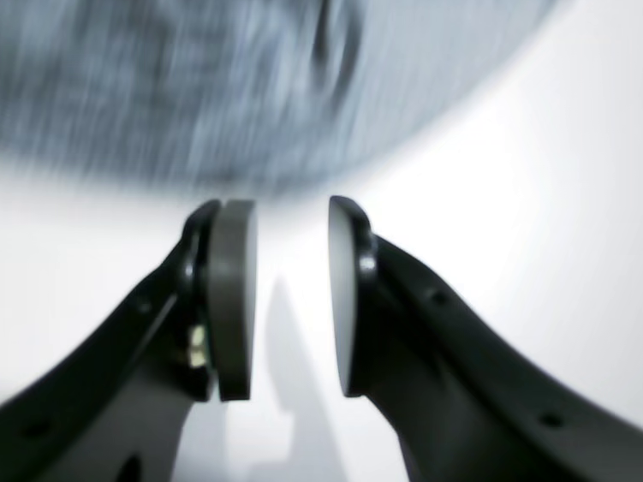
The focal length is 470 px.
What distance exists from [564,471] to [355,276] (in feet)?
0.15

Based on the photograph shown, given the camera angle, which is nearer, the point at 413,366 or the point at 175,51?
the point at 413,366

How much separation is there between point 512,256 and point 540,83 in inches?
5.51

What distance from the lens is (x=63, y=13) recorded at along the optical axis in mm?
197

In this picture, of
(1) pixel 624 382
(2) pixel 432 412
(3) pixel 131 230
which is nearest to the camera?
(2) pixel 432 412

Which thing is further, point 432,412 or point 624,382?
point 624,382

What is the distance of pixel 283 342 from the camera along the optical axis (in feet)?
0.61

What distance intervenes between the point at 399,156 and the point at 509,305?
0.301ft

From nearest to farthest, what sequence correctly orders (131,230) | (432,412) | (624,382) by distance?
1. (432,412)
2. (131,230)
3. (624,382)

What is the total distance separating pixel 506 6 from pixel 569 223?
164 mm

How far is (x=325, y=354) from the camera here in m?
0.19

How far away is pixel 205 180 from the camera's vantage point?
0.649 feet

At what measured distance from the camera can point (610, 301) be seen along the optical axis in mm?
272

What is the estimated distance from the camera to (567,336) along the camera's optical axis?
244mm

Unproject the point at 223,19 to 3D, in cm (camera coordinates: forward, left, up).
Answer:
(23.0, 4.9, 11.0)

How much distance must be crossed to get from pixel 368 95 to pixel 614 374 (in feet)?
0.62

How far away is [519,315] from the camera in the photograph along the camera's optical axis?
9.34 inches

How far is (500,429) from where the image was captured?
56mm

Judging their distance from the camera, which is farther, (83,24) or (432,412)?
(83,24)

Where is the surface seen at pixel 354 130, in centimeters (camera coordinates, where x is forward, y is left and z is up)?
(23.7, -1.6, 5.5)

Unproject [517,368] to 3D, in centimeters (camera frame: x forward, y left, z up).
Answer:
(6.5, -2.6, -1.7)

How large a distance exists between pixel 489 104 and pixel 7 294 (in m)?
0.27

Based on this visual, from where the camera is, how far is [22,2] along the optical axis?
0.627 feet
